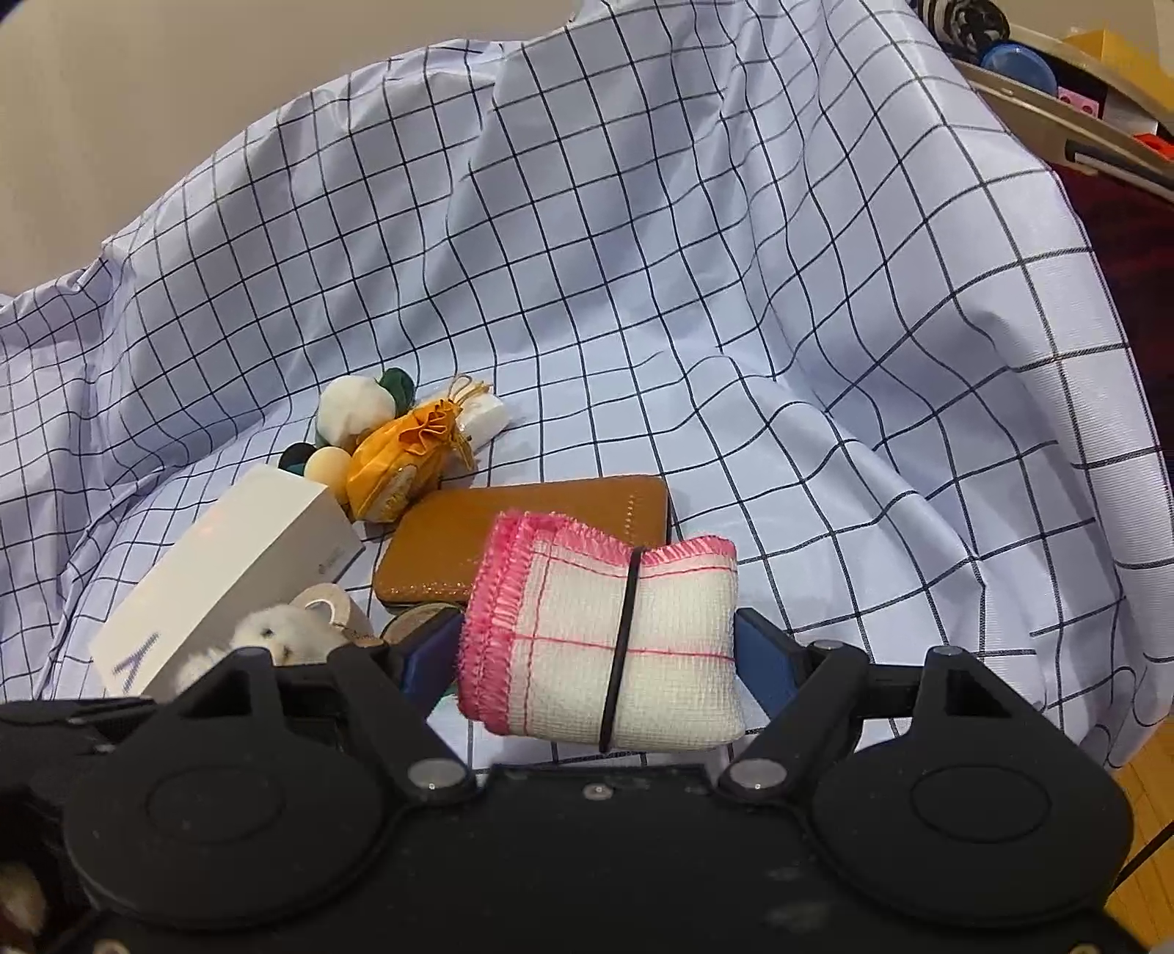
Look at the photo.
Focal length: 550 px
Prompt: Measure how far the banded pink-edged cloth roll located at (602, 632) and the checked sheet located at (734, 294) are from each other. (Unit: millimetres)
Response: About 323 millimetres.

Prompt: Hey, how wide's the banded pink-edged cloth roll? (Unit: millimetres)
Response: About 67 millimetres.

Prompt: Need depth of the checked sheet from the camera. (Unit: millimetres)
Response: About 381 millimetres.

